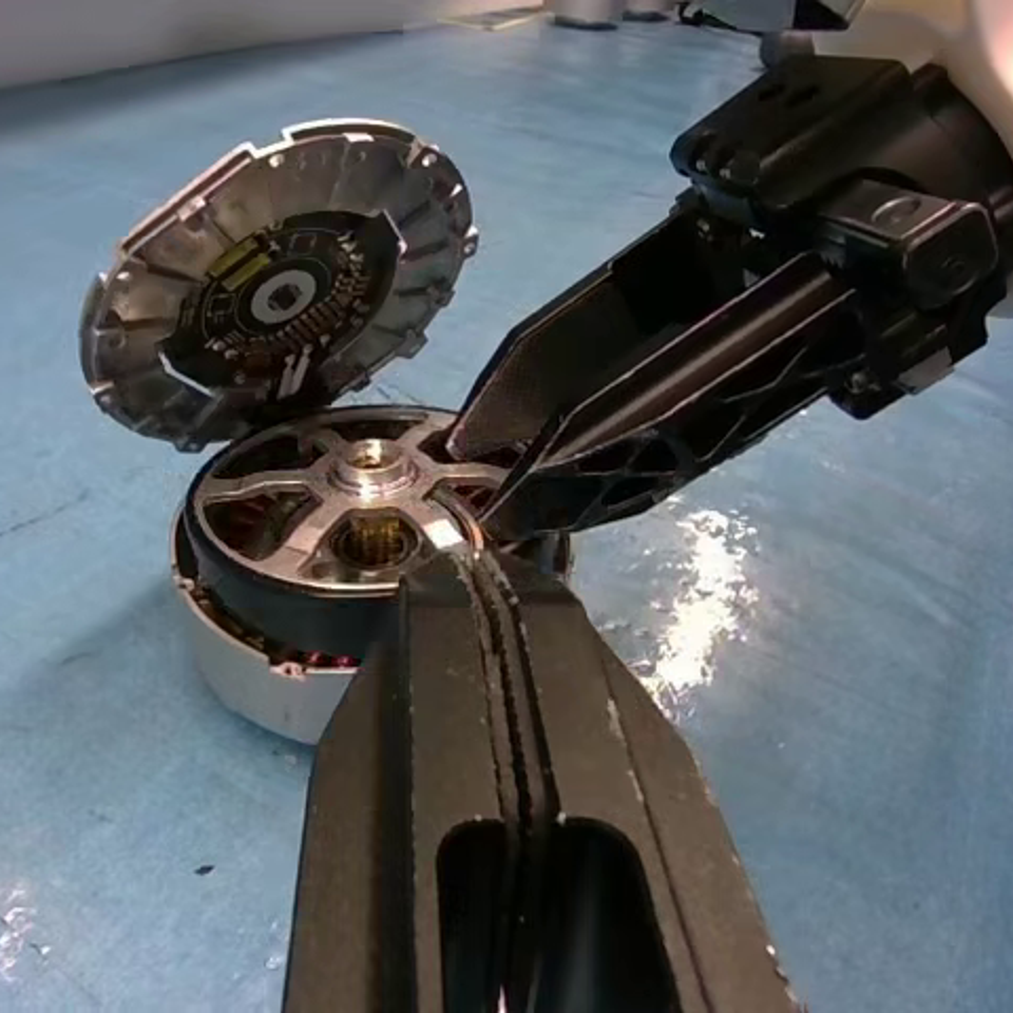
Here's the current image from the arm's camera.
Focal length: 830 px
Input: What would you say the width of the lid @ x=298, y=269 is? Use centimetres. Return JSON.
Output: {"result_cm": 9}
Input: camera to the lid @ x=298, y=269 distance pls
Use centimetres. Return JSON.
Output: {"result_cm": 17}
